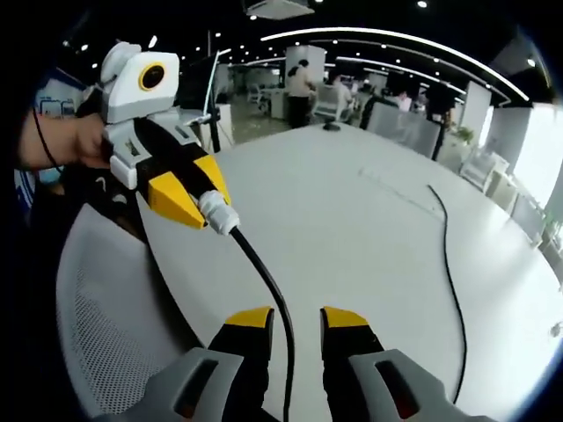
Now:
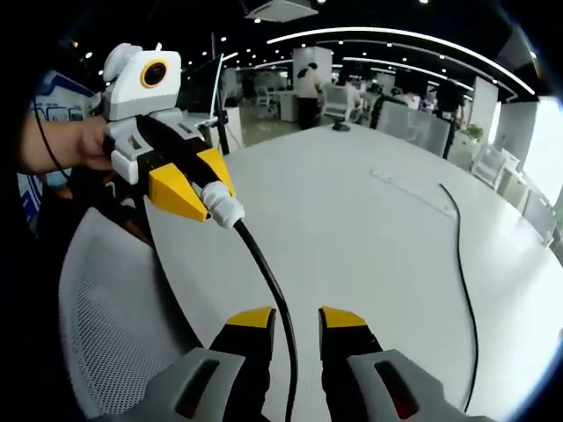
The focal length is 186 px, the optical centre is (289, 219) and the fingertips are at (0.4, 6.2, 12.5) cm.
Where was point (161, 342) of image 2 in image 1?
[158, 339]
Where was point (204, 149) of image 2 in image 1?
[201, 155]
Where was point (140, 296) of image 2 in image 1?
[136, 293]
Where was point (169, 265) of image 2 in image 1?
[164, 263]
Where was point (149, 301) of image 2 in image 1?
[145, 298]
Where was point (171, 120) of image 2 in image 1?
[168, 122]
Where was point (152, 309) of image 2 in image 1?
[148, 306]
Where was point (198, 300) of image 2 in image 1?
[194, 298]
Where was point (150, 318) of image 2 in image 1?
[147, 315]
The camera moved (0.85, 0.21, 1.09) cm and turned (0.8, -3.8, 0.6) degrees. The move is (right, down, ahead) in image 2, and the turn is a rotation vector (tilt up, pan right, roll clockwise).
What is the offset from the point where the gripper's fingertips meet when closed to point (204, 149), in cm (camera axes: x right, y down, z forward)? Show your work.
In image 1: (201, 155)
Lens distortion: too large to triangulate
Estimated depth ≈ 13.3 cm
Right of the camera ≈ -7.0 cm
Down from the camera ≈ -5.7 cm
Offset = (right, down, depth) − fingertips = (-7.0, -5.7, 13.3) − (0.4, 6.2, 12.5) = (-7.4, -11.9, 0.8) cm
Is that point where the fingertips would close? no
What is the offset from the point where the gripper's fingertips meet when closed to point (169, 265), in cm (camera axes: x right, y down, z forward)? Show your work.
In image 1: (164, 263)
Lens distortion: too large to triangulate
Estimated depth ≈ 27.7 cm
Right of the camera ≈ -21.7 cm
Down from the camera ≈ 8.3 cm
Offset = (right, down, depth) − fingertips = (-21.7, 8.3, 27.7) − (0.4, 6.2, 12.5) = (-22.1, 2.1, 15.2) cm
Is that point where the fingertips would close? no
